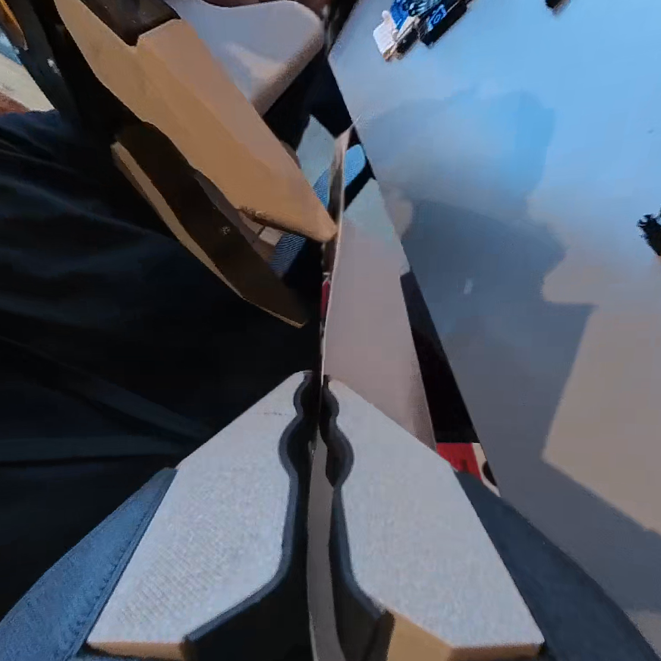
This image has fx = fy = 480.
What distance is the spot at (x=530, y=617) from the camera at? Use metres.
0.062 metres

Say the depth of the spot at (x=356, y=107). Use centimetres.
61.4 centimetres

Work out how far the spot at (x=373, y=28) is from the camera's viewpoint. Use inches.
26.8 inches

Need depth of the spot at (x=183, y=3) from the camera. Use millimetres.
156 millimetres

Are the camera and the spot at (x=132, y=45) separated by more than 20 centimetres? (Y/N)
N

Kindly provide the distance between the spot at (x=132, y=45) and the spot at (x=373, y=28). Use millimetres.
625 millimetres

